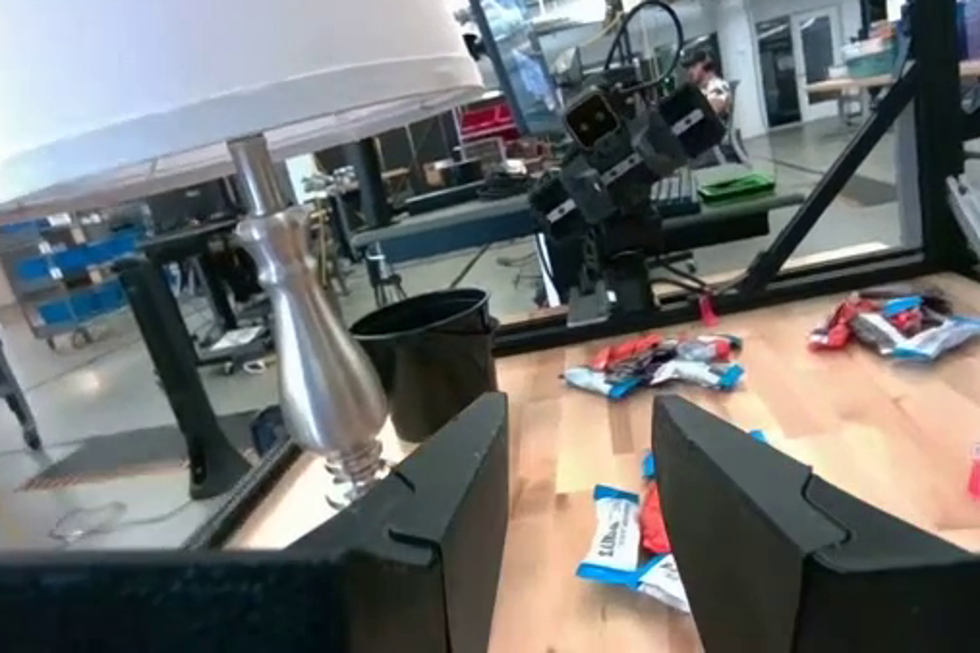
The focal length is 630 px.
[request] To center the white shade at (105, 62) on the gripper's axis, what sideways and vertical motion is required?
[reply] Left: 15.3 centimeters and up: 6.3 centimeters
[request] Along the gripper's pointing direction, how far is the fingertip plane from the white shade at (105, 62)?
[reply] 12.9 centimeters
